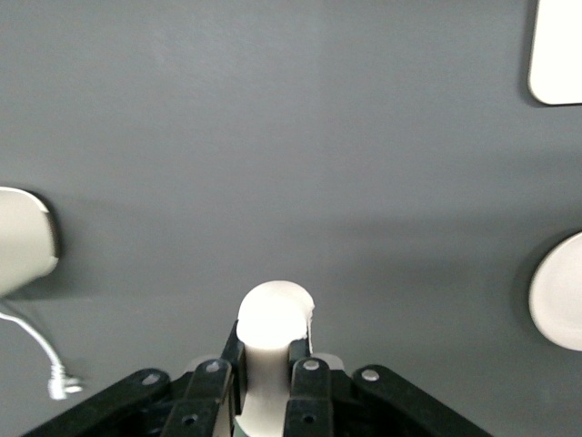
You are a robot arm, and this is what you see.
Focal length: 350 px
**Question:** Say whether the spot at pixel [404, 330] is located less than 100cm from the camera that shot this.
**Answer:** Yes.

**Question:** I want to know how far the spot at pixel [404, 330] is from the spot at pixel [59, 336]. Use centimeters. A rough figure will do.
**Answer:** Around 57cm, point to point.

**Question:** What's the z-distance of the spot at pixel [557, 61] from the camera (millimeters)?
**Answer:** Close to 440mm.

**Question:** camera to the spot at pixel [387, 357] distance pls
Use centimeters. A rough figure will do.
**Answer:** Depth: 57cm.

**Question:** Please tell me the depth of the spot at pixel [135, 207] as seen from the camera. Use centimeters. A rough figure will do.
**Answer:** The camera is 52cm from the spot at pixel [135, 207].

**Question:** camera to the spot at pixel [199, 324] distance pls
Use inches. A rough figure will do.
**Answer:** I'd estimate 22in.

